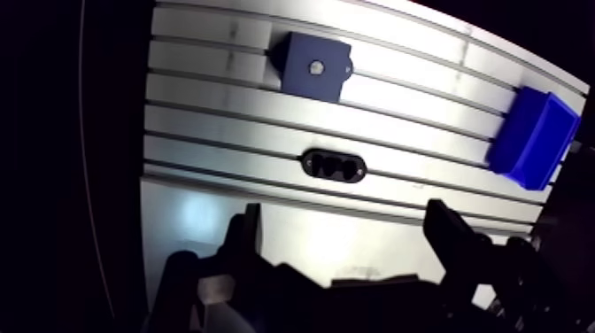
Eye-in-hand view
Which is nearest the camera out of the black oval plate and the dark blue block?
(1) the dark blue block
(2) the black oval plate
1
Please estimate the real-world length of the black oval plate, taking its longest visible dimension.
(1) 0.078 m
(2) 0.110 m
2
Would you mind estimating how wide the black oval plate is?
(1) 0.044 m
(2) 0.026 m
1
